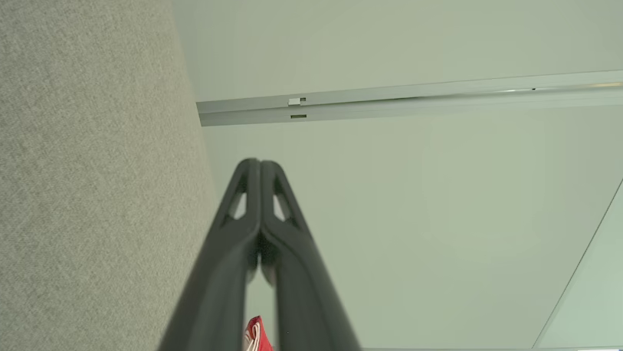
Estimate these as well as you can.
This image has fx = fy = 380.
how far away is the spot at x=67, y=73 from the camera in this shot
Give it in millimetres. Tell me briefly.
Measured from the camera, the spot at x=67, y=73 is 176 mm away.
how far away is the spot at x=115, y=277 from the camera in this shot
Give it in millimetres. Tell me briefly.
Measured from the camera, the spot at x=115, y=277 is 221 mm away.
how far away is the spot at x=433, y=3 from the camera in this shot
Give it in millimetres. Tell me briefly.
Measured from the camera, the spot at x=433, y=3 is 683 mm away.
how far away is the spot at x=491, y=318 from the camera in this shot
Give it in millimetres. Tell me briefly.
Measured from the camera, the spot at x=491, y=318 is 1231 mm away.
